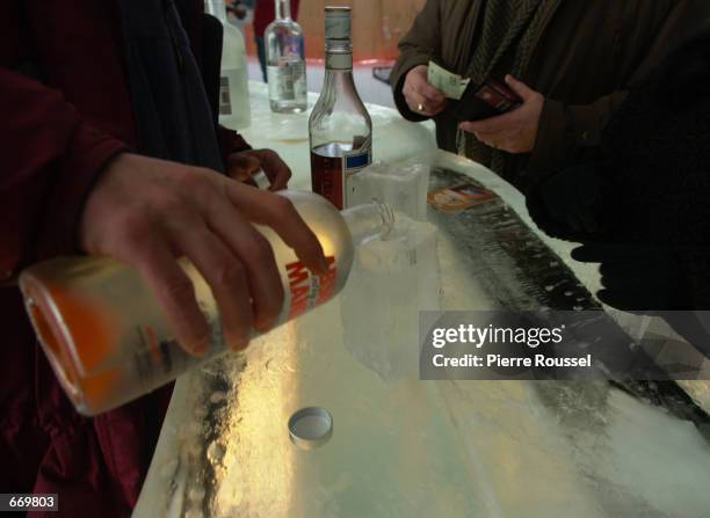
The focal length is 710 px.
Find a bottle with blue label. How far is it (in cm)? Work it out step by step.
Position in the image: (339, 118)
Opposite edges: (337, 206), (341, 7)
Size in pixels = sqrt((341 - 337)**2 + (206 - 7)**2) = 199 px
Actual size ~ 26.2 cm
Depth = focal length * actual size / size in pixels = 710 * 26.2 / 199 = 93.5 cm
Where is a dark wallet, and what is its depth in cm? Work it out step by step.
Position in the image: (485, 101)
Opposite edges: (450, 109), (516, 94)
Size in pixels = sqrt((516 - 450)**2 + (109 - 94)**2) = 68 px
Actual size ~ 10.1 cm
Depth = focal length * actual size / size in pixels = 710 * 10.1 / 68 = 105.5 cm
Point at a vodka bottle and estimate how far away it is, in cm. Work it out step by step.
Position in the image: (138, 330)
Opposite edges: (44, 351), (392, 223)
Size in pixels = sqrt((392 - 44)**2 + (351 - 223)**2) = 371 px
Actual size ~ 27.6 cm
Depth = focal length * actual size / size in pixels = 710 * 27.6 / 371 = 52.8 cm
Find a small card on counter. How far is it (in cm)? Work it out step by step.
Position in the image: (459, 197)
Opposite edges: (427, 201), (494, 194)
Size in pixels = sqrt((494 - 427)**2 + (201 - 194)**2) = 67 px
Actual size ~ 9.8 cm
Depth = focal length * actual size / size in pixels = 710 * 9.8 / 67 = 103.9 cm
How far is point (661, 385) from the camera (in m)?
0.697
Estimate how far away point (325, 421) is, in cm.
66.7
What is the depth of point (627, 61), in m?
1.137
